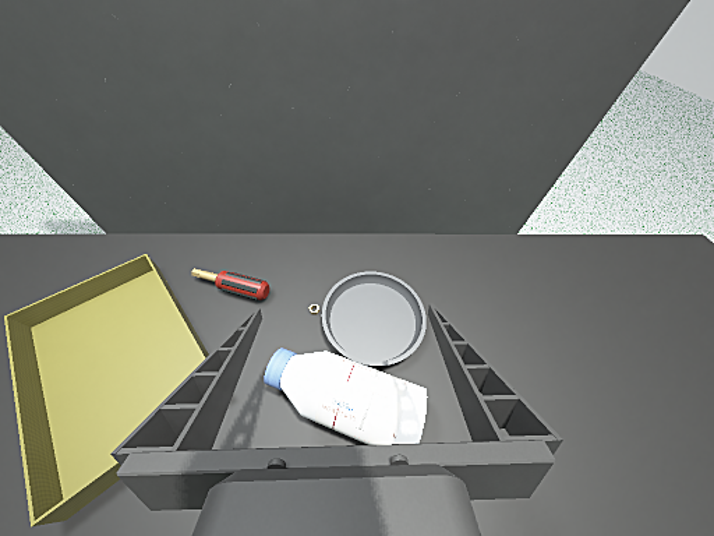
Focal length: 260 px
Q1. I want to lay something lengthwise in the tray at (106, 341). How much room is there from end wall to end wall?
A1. ~0.18 meters

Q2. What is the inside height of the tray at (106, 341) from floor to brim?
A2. ~0.02 meters

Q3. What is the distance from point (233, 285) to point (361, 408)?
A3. ~0.18 meters

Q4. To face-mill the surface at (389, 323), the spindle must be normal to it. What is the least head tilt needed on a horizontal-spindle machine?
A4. ~90°

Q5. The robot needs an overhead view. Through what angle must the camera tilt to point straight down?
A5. ~38°

